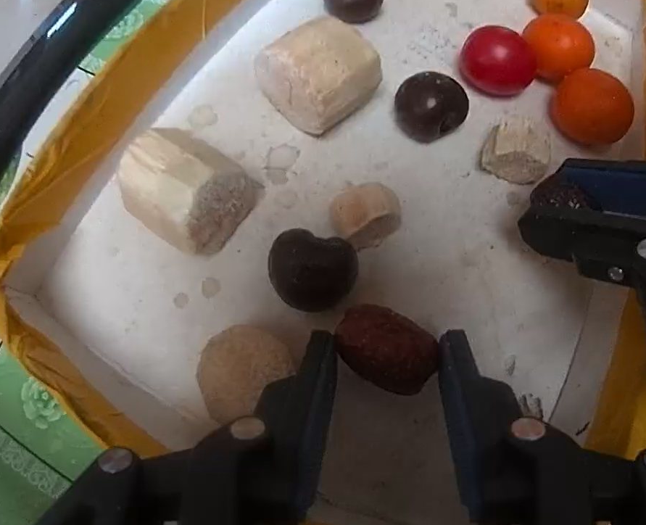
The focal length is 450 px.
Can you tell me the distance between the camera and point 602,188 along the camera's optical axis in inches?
4.83

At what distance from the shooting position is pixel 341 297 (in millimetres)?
132

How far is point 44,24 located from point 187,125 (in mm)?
131

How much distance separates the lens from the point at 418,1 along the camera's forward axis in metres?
0.19

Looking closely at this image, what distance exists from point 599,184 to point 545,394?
73 millimetres

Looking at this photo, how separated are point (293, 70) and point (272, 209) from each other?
47 mm

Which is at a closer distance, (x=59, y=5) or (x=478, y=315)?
(x=478, y=315)

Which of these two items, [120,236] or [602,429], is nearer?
[602,429]

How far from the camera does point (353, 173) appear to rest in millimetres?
158

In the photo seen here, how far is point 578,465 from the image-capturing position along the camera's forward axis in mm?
62

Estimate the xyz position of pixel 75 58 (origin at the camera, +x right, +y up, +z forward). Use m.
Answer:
(-0.118, 0.089, 0.167)

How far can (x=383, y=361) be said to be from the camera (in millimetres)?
113

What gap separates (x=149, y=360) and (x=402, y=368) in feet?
0.26

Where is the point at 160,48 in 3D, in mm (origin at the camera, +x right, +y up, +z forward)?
(-60, 73, 137)

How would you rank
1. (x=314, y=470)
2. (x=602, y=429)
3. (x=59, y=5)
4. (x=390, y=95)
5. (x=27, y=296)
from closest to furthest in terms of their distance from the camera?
1. (x=314, y=470)
2. (x=602, y=429)
3. (x=27, y=296)
4. (x=390, y=95)
5. (x=59, y=5)

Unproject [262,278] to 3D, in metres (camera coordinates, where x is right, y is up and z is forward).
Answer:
(-0.020, -0.005, 0.144)

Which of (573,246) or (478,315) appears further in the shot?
(478,315)

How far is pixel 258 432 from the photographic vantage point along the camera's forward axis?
0.08 metres

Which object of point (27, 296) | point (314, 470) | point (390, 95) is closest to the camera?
point (314, 470)

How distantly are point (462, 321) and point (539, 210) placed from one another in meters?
0.04

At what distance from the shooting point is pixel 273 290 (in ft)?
0.47

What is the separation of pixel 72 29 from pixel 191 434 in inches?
7.18

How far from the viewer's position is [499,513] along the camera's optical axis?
0.209 feet
